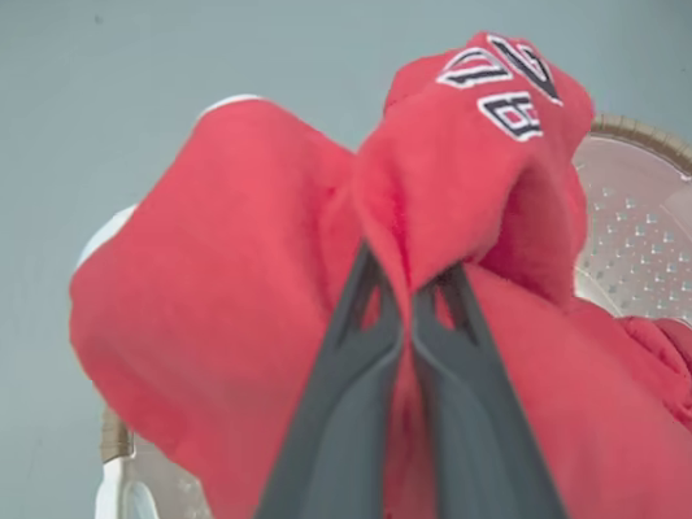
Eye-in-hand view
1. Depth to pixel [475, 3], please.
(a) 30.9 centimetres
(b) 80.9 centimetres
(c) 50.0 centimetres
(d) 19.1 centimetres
(c) 50.0 centimetres
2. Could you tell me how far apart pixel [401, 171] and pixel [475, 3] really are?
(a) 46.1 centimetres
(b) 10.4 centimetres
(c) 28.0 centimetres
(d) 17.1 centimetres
(a) 46.1 centimetres
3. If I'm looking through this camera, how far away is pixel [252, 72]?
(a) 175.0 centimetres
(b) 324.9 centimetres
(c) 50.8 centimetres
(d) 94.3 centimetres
(c) 50.8 centimetres
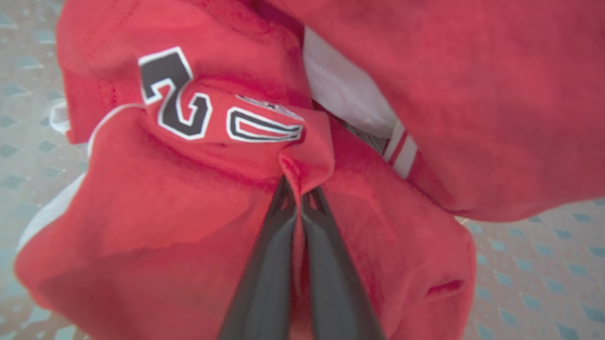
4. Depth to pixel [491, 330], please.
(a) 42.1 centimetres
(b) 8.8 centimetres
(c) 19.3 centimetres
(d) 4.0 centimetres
(c) 19.3 centimetres
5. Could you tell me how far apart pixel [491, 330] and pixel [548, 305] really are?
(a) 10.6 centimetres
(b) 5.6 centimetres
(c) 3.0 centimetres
(b) 5.6 centimetres
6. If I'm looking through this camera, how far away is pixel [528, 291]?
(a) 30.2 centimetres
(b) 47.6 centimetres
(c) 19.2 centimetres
(c) 19.2 centimetres
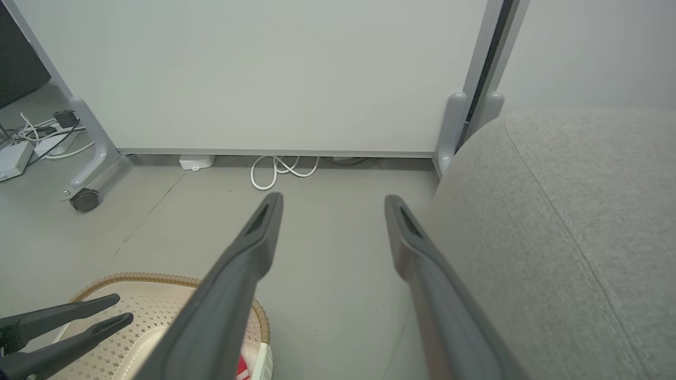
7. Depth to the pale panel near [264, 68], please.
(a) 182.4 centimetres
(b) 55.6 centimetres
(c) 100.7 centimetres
(b) 55.6 centimetres
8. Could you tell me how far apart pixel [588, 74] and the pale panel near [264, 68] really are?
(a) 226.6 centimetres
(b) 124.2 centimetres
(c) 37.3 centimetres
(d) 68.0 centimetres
(d) 68.0 centimetres
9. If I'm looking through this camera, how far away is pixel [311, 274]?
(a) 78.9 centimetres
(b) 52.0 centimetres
(b) 52.0 centimetres
